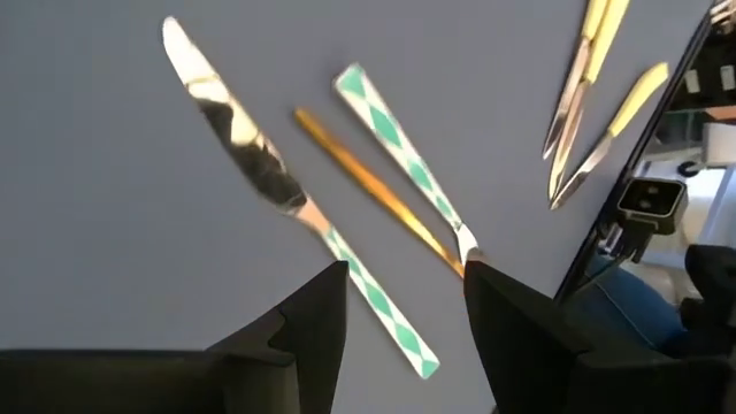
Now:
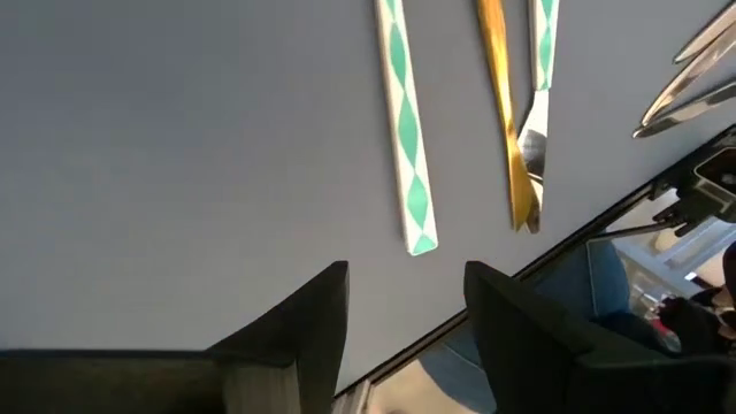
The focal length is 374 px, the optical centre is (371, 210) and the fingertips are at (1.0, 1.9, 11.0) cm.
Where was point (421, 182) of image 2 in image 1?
[402, 325]
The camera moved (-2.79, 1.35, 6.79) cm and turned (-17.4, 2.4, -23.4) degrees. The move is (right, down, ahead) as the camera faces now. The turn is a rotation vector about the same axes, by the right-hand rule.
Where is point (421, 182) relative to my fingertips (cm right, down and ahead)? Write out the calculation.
Same point in image 1: (402, 325)
Lens distortion: small
Without the rotation = (402, 325) rotated by (17.4, -2.4, 23.4) degrees = (362, 210)
Shift in x = 362 - 421 = -59 px
Pixels from centre = 362 - 371 = -9 px
Depth = (focal length * move right - pixels from centre * move ahead) / shift = (374 * (-2.79) - (-9) * 6.79) / (-59) = (-1043.46 - (-61.11)) / (-59) = -982.35 / (-59) = 16.7 cm
Right of the camera = (x - centre x) * depth / focal length = (421 - 371) * 16.7 / 374 = 2.2 cm
Down from the camera = (y - centre y) * depth / focal length = (182 - 210) * 16.7 / 374 = -1.3 cm
Offset = (right, down, depth) - fingertips = (2.2, -1.3, 16.7) - (1.0, 1.9, 11.0) = (1.2, -3.2, 5.7) cm
Between the fingers? no
